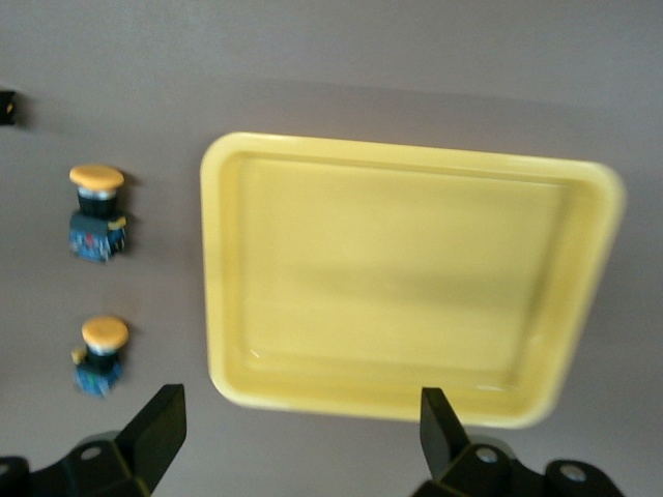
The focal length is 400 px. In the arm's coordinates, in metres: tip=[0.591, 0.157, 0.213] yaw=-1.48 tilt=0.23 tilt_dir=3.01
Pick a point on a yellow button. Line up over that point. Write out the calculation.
Yellow button: at (93, 176)
Where the gripper would land: (331, 238)
Offset right in the picture ≈ -0.194 m
Offset up in the picture ≈ 0.061 m
Picture right, in the arm's axes = (cos(yaw), sin(yaw)) = (cos(-1.48), sin(-1.48)) = (0.091, -0.996)
Picture up, in the arm's axes = (-sin(yaw), cos(yaw)) = (0.996, 0.091)
Move = offset right * picture right + offset up * picture up = -0.194 * (0.091, -0.996) + 0.061 * (0.996, 0.091) = (0.043, 0.199) m
Goal = tip + move = (0.591, 0.157) + (0.043, 0.199) = (0.634, 0.356) m
Length of the move = sqrt(0.043^2 + 0.199^2) = 0.204 m
Lined up already (within 0.02 m)? 0.204 >= 0.02, so no
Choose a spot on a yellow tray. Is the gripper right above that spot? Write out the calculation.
Yellow tray: at (378, 271)
Where the gripper would land: (331, 238)
Offset right in the picture ≈ 0.044 m
Offset up in the picture ≈ -0.033 m
Picture right, in the arm's axes = (cos(yaw), sin(yaw)) = (cos(-1.48), sin(-1.48)) = (0.091, -0.996)
Picture up, in the arm's axes = (-sin(yaw), cos(yaw)) = (0.996, 0.091)
Move = offset right * picture right + offset up * picture up = 0.044 * (0.091, -0.996) + (-0.033) * (0.996, 0.091) = (-0.029, -0.047) m
Goal = tip + move = (0.591, 0.157) + (-0.029, -0.047) = (0.562, 0.110) m
Length of the move = sqrt((-0.029)^2 + (-0.047)^2) = 0.055 m
Lined up (within 0.02 m)? 0.055 >= 0.02, so no
